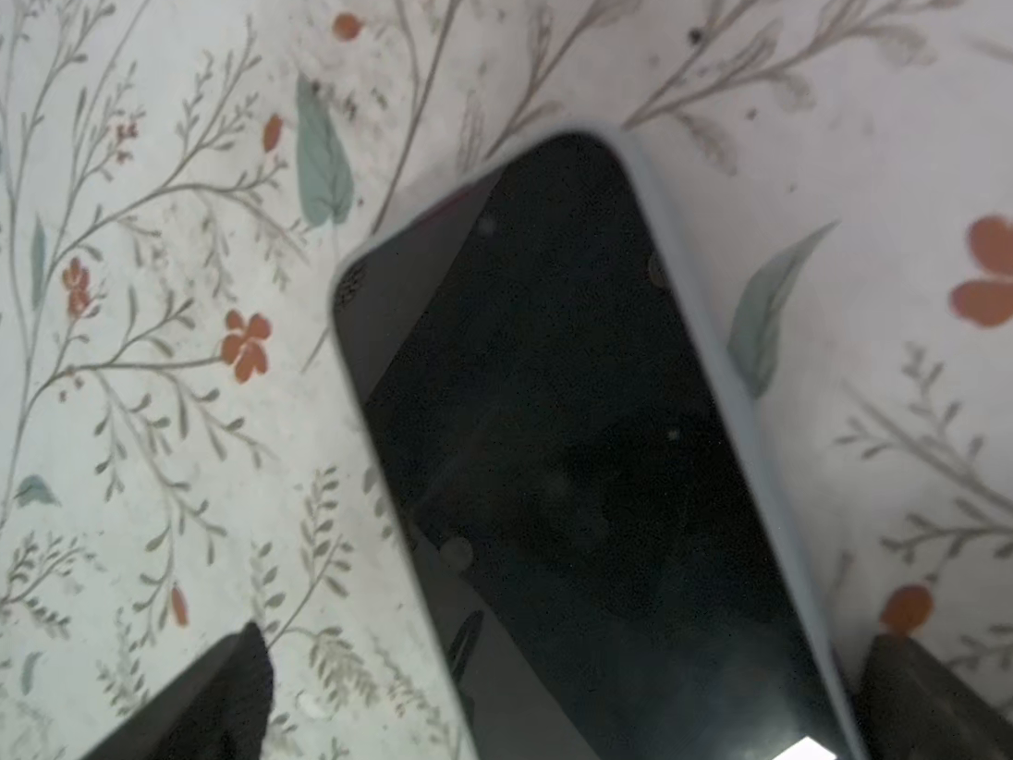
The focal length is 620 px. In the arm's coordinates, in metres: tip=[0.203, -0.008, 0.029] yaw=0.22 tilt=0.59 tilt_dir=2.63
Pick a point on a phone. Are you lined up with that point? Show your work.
Phone: at (552, 453)
Going straight down, the gripper lands at: (608, 614)
Gap right in the picture ≈ -0.011 m
Gap up in the picture ≈ 0.026 m
Picture right, in the arm's axes = (cos(yaw), sin(yaw)) = (cos(0.22), sin(0.22)) = (0.976, 0.218)
Picture up, in the arm's axes = (-sin(yaw), cos(yaw)) = (-0.218, 0.976)
Move = gap right · picture right + gap up · picture up = -0.011 · (0.976, 0.218) + 0.026 · (-0.218, 0.976) = (-0.016, 0.023) m
Target = tip + move = (0.203, -0.008) + (-0.016, 0.023) = (0.187, 0.015) m
Length of the move = √((-0.016)² + 0.023²) = 0.028 m
Lined up (within 0.02 m)? 0.028 ≥ 0.02, so no
